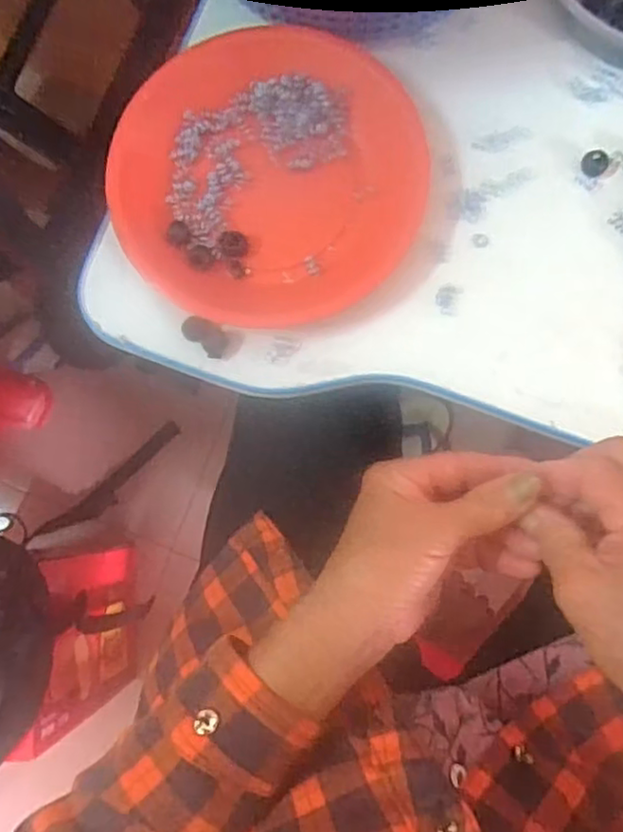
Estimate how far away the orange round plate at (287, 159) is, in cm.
40.9
